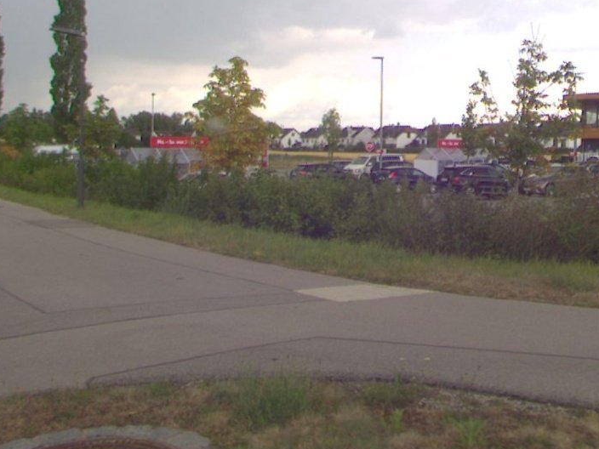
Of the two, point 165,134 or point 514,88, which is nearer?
point 514,88

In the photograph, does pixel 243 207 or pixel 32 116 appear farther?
pixel 32 116

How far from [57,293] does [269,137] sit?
746 inches

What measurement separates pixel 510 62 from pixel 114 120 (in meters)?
26.9

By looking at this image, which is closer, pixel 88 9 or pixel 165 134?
pixel 165 134

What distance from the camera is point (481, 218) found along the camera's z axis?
1333cm

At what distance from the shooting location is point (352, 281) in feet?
30.7

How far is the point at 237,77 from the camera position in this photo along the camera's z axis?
86.7ft

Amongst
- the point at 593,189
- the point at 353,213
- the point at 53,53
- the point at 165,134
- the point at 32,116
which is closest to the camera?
the point at 593,189

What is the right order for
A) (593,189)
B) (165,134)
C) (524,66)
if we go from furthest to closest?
(165,134) > (524,66) > (593,189)

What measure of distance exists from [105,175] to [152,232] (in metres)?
16.2

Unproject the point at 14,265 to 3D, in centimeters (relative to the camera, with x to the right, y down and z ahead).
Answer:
(-322, 43, 1024)

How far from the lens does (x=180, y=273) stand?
990cm

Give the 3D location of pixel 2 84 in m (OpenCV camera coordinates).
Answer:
(-26.07, -12.18, 77.81)

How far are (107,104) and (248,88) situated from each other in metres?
14.9

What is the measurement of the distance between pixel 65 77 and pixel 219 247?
2808 inches

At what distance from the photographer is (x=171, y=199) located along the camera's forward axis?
24777 mm

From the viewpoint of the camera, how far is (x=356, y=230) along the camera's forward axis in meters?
16.8

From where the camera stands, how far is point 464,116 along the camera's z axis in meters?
46.6

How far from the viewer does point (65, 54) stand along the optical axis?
267 feet

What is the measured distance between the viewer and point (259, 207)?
19604mm

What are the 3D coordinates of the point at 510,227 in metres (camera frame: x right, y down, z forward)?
(3.03, 0.05, 11.81)

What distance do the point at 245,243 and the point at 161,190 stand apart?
15.3m
